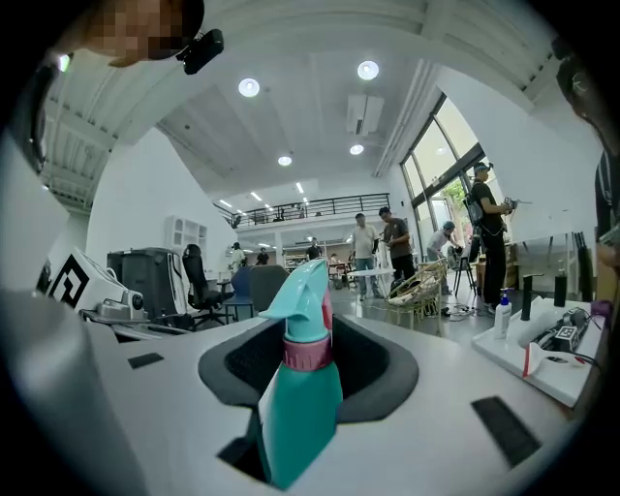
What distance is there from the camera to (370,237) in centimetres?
258.1

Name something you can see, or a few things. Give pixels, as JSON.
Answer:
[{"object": "bottle", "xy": [302, 392]}]

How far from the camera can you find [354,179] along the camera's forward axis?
20.230 feet

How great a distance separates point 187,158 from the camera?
14.526 feet

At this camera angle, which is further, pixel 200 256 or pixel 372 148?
pixel 372 148

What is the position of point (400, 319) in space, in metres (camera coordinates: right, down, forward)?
(1.059, 0.877, 1.453)

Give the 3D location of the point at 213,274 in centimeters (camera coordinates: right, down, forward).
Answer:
(-220.7, 68.1, 294.5)

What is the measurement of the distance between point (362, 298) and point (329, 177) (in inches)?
223.26

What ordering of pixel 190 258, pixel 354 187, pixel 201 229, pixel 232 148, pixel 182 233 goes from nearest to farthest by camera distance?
pixel 190 258 < pixel 182 233 < pixel 201 229 < pixel 232 148 < pixel 354 187

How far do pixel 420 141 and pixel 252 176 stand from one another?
678.1 centimetres

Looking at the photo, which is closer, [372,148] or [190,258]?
[190,258]

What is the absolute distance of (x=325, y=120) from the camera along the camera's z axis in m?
4.055

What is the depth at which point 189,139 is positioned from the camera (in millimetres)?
3747

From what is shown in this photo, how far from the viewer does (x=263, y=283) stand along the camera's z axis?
3.794 feet

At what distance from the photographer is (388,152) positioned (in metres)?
4.357

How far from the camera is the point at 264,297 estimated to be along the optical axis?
1.160 meters

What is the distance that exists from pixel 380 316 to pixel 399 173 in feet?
17.667

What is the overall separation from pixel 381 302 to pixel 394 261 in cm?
71.9
